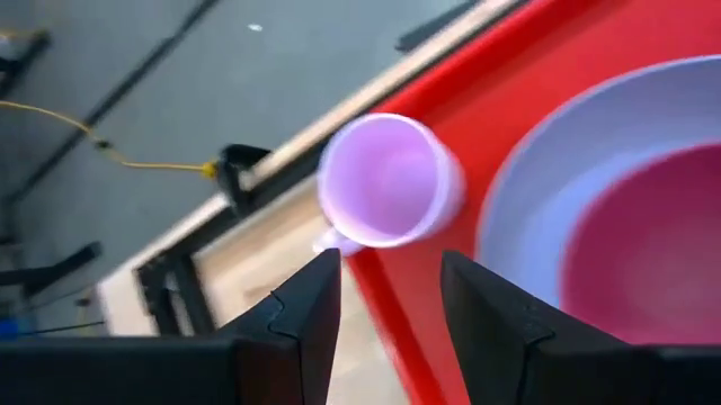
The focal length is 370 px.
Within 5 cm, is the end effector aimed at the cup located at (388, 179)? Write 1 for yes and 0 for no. 1
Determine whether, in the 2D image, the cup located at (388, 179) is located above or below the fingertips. Above
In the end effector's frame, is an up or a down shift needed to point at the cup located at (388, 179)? Down
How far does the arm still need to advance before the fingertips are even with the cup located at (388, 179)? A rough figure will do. Roughly 20 cm
